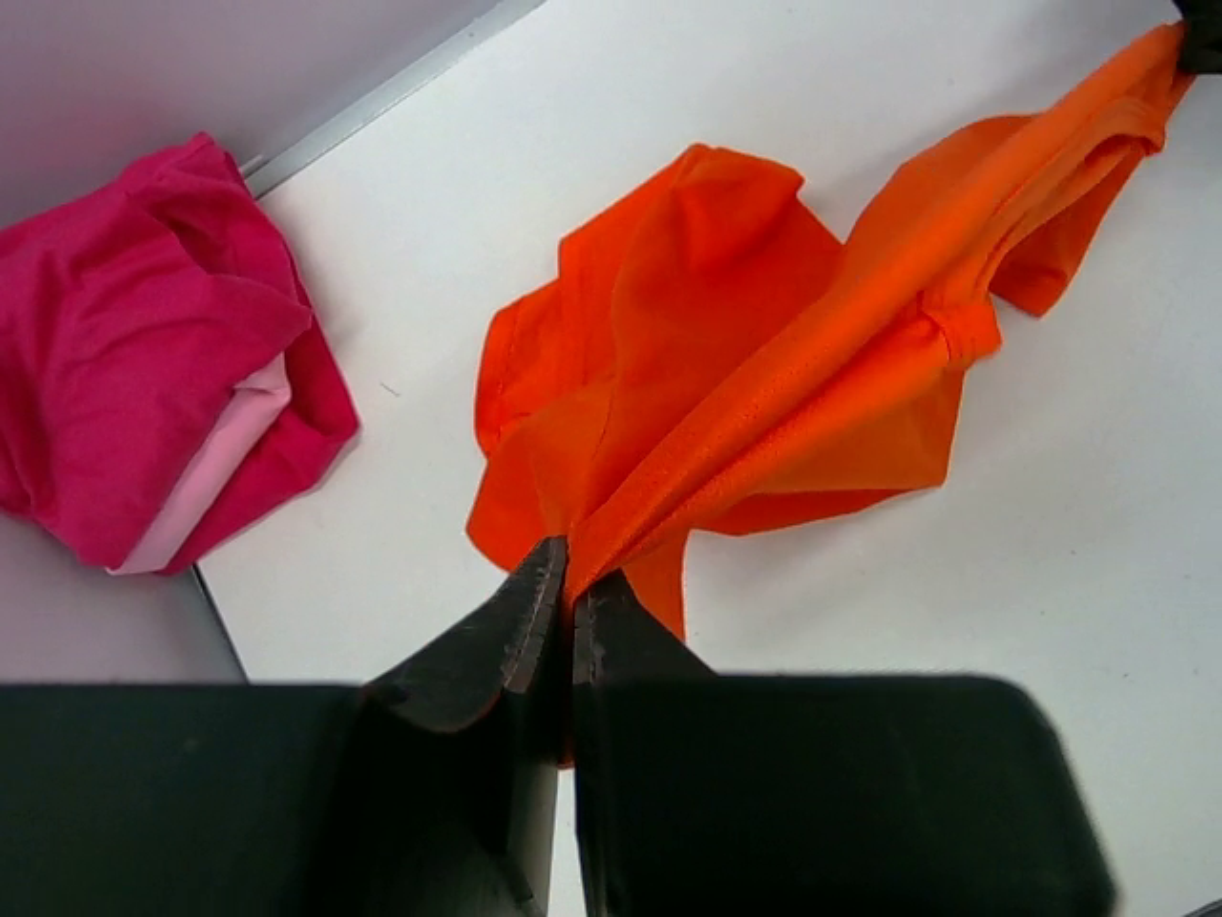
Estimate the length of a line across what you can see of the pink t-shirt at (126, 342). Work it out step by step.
Actual size ~ 23.9 cm
Edge pixels: (58, 207), (226, 539)
Size in pixels = sqrt((226 - 58)**2 + (539 - 207)**2) = 372 px
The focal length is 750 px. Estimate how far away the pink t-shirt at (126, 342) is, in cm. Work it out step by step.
Distance = focal length * actual size / size in pixels = 750 * 23.9 / 372 = 48.2 cm
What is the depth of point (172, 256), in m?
0.46
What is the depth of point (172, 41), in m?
0.46
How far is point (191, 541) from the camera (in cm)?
52.2
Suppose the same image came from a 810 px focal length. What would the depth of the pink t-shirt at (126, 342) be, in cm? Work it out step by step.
Distance = focal length * actual size / size in pixels = 810 * 23.9 / 372 = 52.0 cm
